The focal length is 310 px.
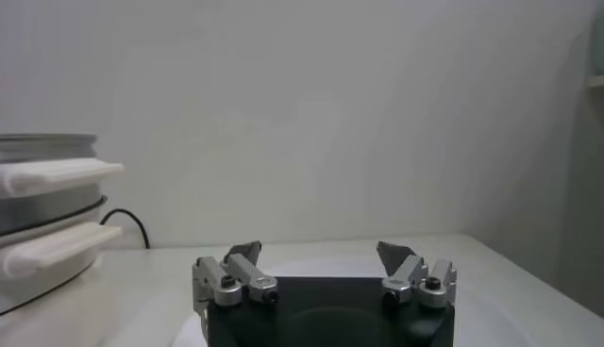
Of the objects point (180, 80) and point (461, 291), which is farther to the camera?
point (180, 80)

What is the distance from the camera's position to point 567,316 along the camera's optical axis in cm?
34.1

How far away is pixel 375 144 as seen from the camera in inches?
23.14

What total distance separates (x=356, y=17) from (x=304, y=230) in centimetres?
40.8

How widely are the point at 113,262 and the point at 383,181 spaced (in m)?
0.522

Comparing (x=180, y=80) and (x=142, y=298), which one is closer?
(x=142, y=298)

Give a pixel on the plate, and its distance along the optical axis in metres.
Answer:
(485, 321), 0.304 metres

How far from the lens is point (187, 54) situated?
0.564m

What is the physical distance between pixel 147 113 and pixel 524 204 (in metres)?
0.752

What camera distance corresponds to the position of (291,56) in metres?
0.562

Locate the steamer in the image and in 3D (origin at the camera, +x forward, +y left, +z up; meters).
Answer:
[47, 203], at (0.250, 0.210, -0.023)

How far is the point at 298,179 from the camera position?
597 mm

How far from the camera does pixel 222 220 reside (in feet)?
1.996

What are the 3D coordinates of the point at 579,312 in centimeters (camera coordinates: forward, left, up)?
(34.5, -30.8, -15.5)

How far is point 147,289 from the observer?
0.451 m

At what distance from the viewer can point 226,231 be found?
2.007ft

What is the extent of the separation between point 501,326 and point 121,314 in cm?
43.0

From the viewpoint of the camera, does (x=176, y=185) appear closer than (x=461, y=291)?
No

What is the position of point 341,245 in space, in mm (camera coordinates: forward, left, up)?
(583, -67, -133)
